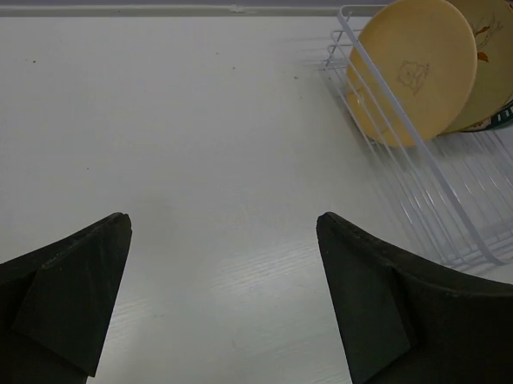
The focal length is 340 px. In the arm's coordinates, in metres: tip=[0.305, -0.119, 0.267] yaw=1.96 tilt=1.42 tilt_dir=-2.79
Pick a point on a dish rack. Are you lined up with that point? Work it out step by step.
Dish rack: at (444, 188)
Going straight down, the gripper lands at: (179, 312)
Gap right in the picture ≈ 0.300 m
Gap up in the picture ≈ 0.135 m
Picture right, in the arm's axes = (cos(yaw), sin(yaw)) = (cos(1.96), sin(1.96)) = (-0.379, 0.925)
Picture up, in the arm's axes = (-sin(yaw), cos(yaw)) = (-0.925, -0.379)
Move = gap right × picture right + gap up × picture up = 0.300 × (-0.379, 0.925) + 0.135 × (-0.925, -0.379) = (-0.239, 0.226) m
Goal = tip + move = (0.305, -0.119) + (-0.239, 0.226) = (0.066, 0.107) m
Length of the move = √((-0.239)² + 0.226²) = 0.329 m
Lined up (within 0.02 m)? 0.329 ≥ 0.02, so no
